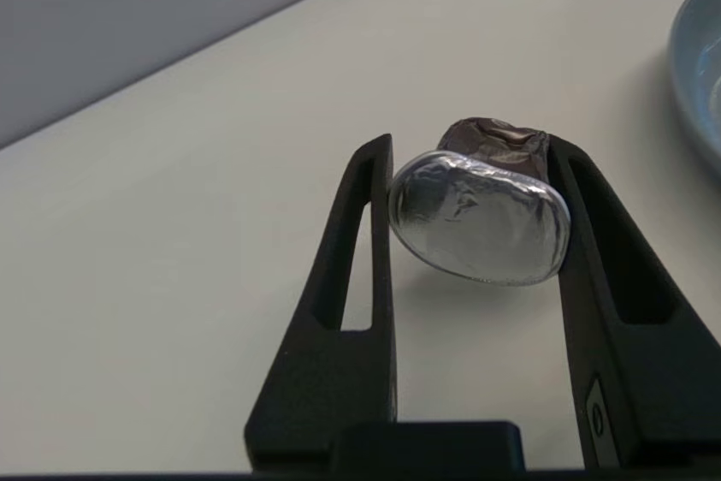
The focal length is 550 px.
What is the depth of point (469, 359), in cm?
14.4
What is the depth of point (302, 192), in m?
0.17
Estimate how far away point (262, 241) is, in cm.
16.6
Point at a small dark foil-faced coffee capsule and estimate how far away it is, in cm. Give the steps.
Pixel: (479, 216)
Edge pixels: (463, 275), (503, 122)
Size in pixels = sqrt((503 - 463)**2 + (275 - 122)**2) = 158 px
Physical size ~ 3.1 cm
Distance from the camera = focal length * physical size / size in pixels = 550 * 3.1 / 158 = 10.8 cm
